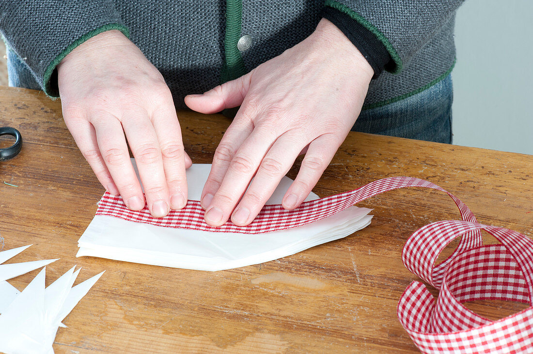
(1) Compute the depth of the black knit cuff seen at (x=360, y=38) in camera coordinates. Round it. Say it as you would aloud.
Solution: Fifty-eight centimetres.
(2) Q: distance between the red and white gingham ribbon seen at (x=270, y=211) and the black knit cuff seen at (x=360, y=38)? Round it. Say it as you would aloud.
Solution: Seventeen centimetres.
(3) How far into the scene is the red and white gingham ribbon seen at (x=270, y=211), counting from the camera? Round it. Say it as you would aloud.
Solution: Fifty-six centimetres.
